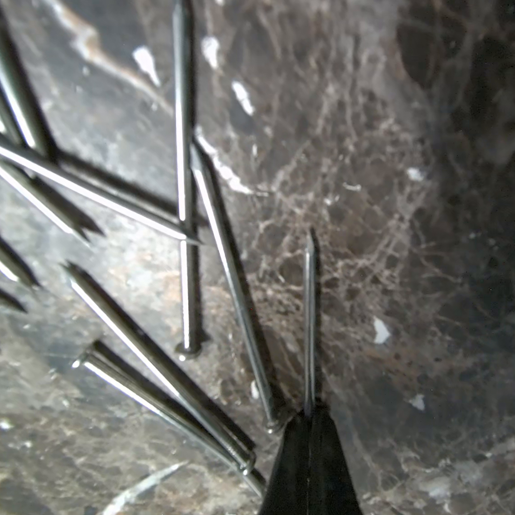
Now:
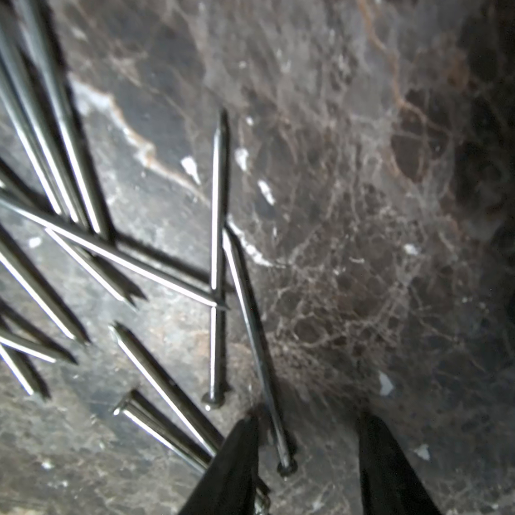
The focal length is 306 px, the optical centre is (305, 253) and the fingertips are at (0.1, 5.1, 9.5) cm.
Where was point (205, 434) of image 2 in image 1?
[181, 388]
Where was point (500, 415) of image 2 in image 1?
[501, 362]
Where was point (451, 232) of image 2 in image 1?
[462, 154]
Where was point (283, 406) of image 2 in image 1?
[268, 356]
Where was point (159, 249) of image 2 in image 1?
[114, 171]
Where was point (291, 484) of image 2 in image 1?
[278, 438]
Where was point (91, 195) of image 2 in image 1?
[20, 97]
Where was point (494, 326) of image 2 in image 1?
[503, 266]
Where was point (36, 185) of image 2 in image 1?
out of view
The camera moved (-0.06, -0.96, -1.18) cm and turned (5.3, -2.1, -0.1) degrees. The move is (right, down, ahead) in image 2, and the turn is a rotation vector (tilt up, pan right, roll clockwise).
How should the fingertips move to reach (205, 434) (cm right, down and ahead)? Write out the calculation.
Match in image 1: (181, 388)
Lens distortion: small
Without the rotation = (181, 388) rotated by (-5.3, 2.1, 0.1) degrees = (188, 421)
Shift in x = 188 - 205 = -17 px
Pixels from centre = 188 - 305 = -117 px
Depth = (focal length * move right - pixels from centre * move ahead) / shift = (306 * (-0.06) - (-117) * (-1.18)) / (-17) = (-18.36 - 138.06) / (-17) = -156.42 / (-17) = 9.2 cm
Right of the camera: about -3.0 cm
Down from the camera: about 5.1 cm
Offset = (right, down, depth) - fingertips = (-3.0, 5.1, 9.2) - (0.1, 5.1, 9.5) = (-3.1, 0.0, -0.3) cm
If I closed now, would that point be between the fingertips? maybe
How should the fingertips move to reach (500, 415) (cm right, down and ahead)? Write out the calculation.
Match in image 1: (501, 362)
Lens distortion: small
Without the rotation = (501, 362) rotated by (-5.3, 2.1, 0.1) degrees = (525, 399)
Shift in x = 525 - 500 = 25 px
Pixels from centre = 525 - 305 = 220 px
Depth = (focal length * move right - pixels from centre * move ahead) / shift = (306 * (-0.06) - 220 * (-1.18)) / 25 = (-18.36 - (-259.6)) / 25 = 241.24 / 25 = 9.6 cm
Right of the camera: about 6.1 cm
Down from the camera: about 4.8 cm
Offset = (right, down, depth) - fingertips = (6.1, 4.8, 9.6) - (0.1, 5.1, 9.5) = (6.0, -0.3, 0.1) cm
If I closed now, would that point be between the fingertips? no
